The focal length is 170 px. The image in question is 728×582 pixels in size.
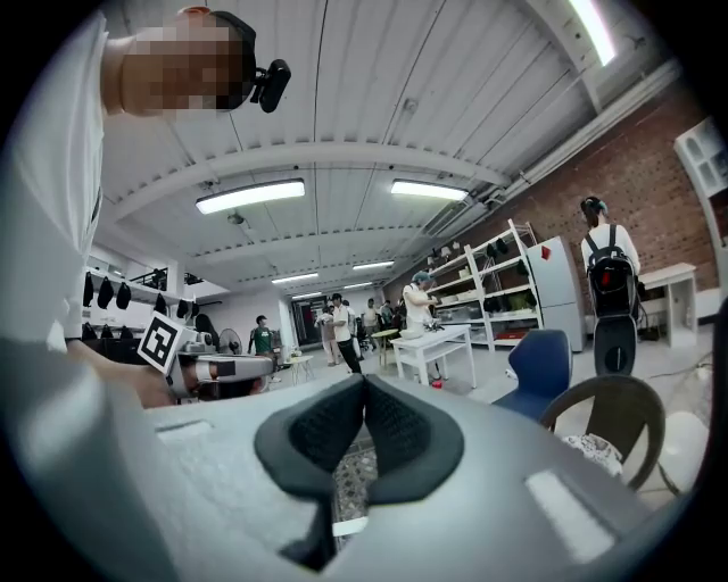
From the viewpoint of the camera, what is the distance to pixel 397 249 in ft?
15.366

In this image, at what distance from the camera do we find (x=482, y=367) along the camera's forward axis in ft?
6.746

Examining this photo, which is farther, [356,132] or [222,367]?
[356,132]

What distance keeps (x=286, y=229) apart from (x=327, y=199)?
948 millimetres

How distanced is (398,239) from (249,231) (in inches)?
123.92

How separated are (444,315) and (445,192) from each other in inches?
102.95

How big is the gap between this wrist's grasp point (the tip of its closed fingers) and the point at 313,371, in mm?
4367

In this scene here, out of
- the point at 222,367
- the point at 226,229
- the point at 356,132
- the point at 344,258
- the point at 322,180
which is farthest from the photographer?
the point at 344,258

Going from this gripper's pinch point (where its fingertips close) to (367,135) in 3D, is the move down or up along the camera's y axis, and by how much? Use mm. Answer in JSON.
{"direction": "up", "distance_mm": 1596}

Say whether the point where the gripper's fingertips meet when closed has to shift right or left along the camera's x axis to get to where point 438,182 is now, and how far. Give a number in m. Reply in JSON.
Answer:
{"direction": "right", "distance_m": 1.068}

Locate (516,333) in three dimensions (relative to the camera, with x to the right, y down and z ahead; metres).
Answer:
(2.420, 0.746, 2.222)

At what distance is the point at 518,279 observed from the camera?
7.899 ft

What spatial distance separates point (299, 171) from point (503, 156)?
2785 mm

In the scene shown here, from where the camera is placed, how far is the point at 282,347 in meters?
4.803

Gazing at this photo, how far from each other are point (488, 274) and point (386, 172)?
267.8cm

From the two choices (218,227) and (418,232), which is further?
(418,232)

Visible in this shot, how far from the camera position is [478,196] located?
8.138ft

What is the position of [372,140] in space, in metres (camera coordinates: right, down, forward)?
(0.039, -1.544, 1.453)

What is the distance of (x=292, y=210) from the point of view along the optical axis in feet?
7.476

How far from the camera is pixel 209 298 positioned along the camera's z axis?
4139 mm

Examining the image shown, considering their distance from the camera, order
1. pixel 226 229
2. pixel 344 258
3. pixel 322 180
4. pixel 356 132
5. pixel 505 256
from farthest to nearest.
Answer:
pixel 344 258 > pixel 505 256 > pixel 226 229 > pixel 322 180 > pixel 356 132

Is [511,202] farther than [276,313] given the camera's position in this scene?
No

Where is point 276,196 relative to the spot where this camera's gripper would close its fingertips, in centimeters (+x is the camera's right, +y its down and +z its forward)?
(-91.4, -97.8, 136.5)

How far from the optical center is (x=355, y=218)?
2901mm

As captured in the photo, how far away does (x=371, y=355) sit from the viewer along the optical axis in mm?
4529

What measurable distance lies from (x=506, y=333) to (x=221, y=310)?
279.83 inches

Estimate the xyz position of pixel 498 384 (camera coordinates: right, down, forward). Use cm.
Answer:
(148.4, 110.8, 151.4)
